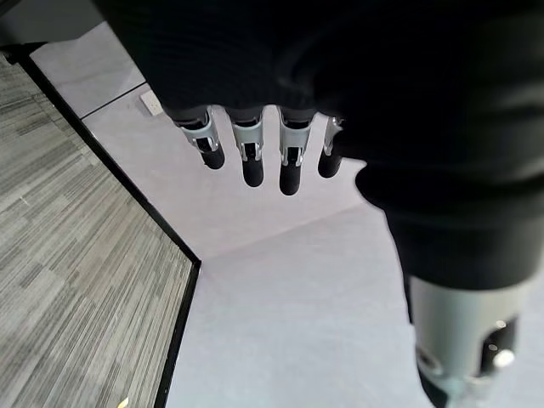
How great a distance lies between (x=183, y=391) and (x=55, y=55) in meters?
1.092

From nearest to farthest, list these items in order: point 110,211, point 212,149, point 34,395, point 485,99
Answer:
point 485,99 → point 212,149 → point 34,395 → point 110,211

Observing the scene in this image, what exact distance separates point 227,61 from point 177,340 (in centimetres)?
109.2

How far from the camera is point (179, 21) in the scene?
0.062m

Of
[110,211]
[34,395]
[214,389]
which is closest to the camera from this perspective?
[34,395]

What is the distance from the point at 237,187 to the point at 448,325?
41.87 inches

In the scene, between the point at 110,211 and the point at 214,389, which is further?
the point at 110,211

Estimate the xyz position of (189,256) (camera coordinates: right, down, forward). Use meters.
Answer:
(-0.429, 0.181, 1.285)

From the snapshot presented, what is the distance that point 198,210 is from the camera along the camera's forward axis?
115.6cm

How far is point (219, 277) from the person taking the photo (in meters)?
1.132

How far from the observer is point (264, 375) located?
0.775 meters

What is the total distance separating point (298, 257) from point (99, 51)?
940 mm

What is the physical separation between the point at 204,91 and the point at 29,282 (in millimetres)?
841

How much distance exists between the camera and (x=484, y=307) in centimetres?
6.3

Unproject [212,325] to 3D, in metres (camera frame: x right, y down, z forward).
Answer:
(-0.240, 0.384, 0.961)

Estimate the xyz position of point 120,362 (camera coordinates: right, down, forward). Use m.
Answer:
(-0.479, 0.434, 0.805)

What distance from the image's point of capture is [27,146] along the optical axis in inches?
29.63

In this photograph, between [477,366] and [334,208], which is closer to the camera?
[477,366]

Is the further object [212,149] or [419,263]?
[212,149]

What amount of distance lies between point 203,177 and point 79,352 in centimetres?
67.4

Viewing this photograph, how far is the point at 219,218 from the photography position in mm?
1185

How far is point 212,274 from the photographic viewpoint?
3.788 feet

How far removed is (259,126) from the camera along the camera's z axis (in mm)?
147
